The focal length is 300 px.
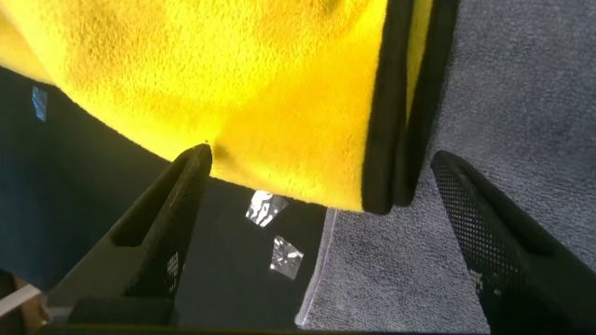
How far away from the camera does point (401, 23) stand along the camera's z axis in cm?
11.0

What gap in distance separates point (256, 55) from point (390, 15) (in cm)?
5.3

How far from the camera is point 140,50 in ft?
0.422

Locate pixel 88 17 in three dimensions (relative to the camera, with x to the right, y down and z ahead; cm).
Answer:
(-8.5, -6.3, 12.3)

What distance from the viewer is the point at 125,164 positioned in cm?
21.7

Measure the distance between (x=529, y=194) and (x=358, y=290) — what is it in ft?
0.317

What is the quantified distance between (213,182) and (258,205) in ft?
0.110

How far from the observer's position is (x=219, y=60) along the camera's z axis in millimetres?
127

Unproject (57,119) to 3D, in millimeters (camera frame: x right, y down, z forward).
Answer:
(-184, -40, 231)

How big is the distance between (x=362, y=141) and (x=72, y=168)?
0.792ft

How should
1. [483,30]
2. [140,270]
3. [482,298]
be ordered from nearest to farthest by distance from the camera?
[140,270]
[482,298]
[483,30]

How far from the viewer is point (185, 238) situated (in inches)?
3.77

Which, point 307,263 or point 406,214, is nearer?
point 406,214

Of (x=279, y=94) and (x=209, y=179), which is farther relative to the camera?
(x=209, y=179)

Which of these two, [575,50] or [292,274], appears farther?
[292,274]

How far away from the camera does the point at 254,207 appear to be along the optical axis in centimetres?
18.6

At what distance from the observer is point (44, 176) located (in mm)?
261

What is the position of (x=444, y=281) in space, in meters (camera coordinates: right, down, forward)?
(0.074, 0.055, 0.151)

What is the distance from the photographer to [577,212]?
12.0 cm

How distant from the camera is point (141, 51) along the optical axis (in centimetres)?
12.9

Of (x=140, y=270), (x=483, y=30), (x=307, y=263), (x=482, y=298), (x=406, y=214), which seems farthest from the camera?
(x=307, y=263)

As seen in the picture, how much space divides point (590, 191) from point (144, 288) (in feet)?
0.518
